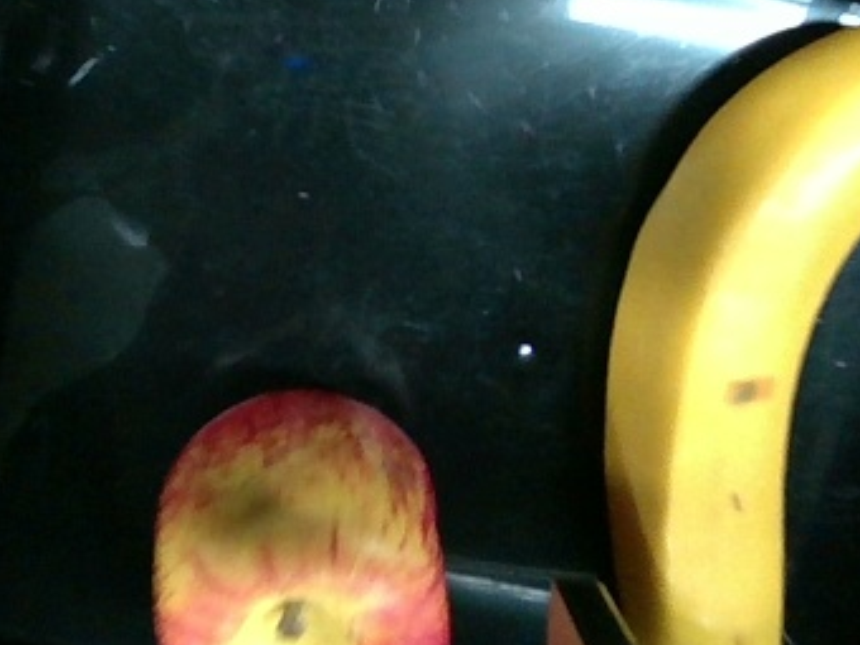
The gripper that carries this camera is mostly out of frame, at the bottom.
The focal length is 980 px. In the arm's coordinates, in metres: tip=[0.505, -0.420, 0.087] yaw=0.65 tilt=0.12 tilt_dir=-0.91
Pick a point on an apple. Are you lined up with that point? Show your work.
Apple: pixel (304, 572)
Spot straight below the gripper: (268, 547)
Offset right in the image ≈ 0.008 m
Offset up in the image ≈ -0.005 m
Image right, in the arm's axes = (cos(yaw), sin(yaw)) = (cos(0.65), sin(0.65)) = (0.796, 0.605)
Image up, in the arm's axes = (-sin(yaw), cos(yaw)) = (-0.605, 0.796)
Move = offset right × image right + offset up × image up = 0.008 × (0.796, 0.605) + (-0.005) × (-0.605, 0.796) = (0.009, 0.001) m
New position = tip + move = (0.505, -0.420) + (0.009, 0.001) = (0.514, -0.419) m
Distance to move = √(0.009² + 0.001²) = 0.009 m
Lined up (within 0.02 m)? 0.009 < 0.02, so yes
